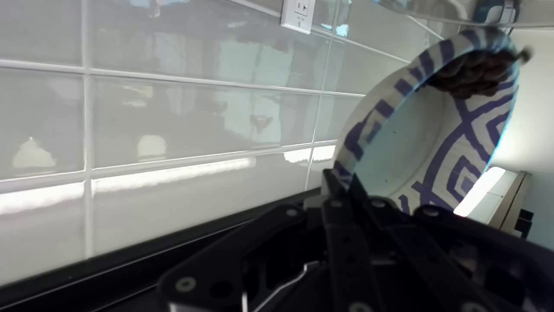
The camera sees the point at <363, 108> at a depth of 0.143 meters.
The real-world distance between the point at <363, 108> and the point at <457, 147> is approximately 0.112 meters.
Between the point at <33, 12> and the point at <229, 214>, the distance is 0.335 meters.
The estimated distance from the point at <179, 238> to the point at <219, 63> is 0.231 meters.
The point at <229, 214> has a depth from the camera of 0.493 meters.
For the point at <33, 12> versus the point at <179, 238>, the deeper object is the point at <179, 238>.
